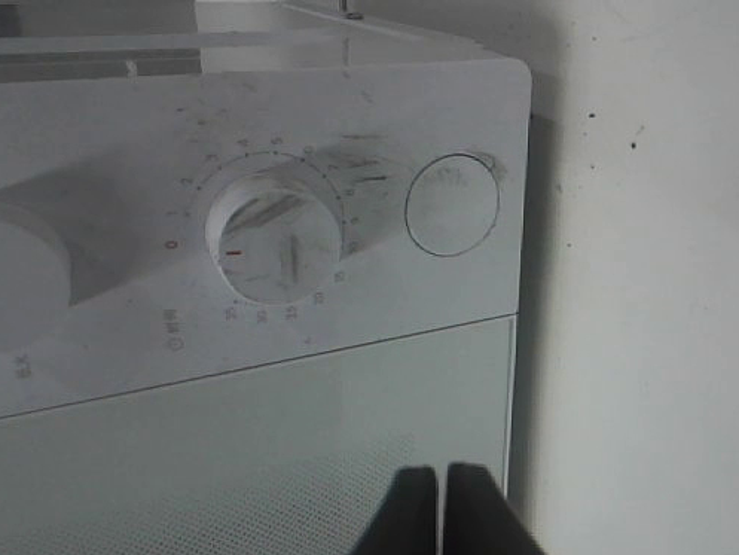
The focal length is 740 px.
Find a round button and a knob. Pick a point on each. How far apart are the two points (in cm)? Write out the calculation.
Round button: at (454, 194), depth ≈ 25.2 cm
Knob: at (14, 259), depth ≈ 18.9 cm
Offset across the image ≈ 11.6 cm
Depth offset = 25.2 - 18.9 = 6.3 cm
Distance = sqrt(offset across the image^2 + depth offset^2) = sqrt(11.6^2 + 6.3^2) = 13.2 cm
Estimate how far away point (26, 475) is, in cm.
23.1
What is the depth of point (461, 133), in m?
0.245
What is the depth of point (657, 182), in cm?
22.5
